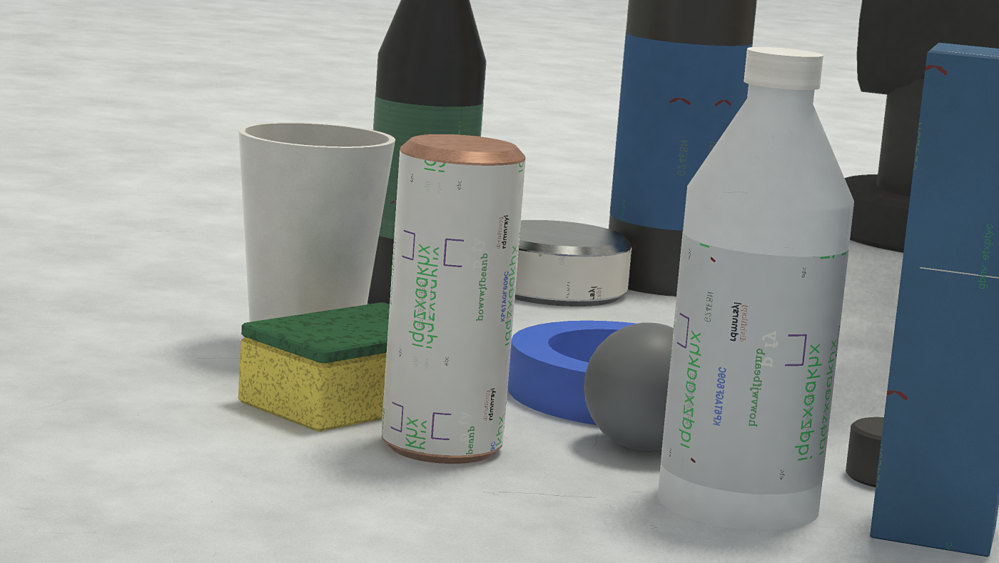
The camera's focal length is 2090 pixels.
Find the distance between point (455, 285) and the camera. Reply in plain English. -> Roughly 86.5 cm from the viewpoint.
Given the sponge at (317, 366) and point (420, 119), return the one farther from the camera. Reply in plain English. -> That would be point (420, 119).
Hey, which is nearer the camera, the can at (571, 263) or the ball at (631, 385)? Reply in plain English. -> The ball, I think.
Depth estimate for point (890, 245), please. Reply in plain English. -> Point (890, 245) sits about 143.5 cm away.
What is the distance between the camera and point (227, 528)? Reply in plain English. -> I'd estimate 78.6 cm.
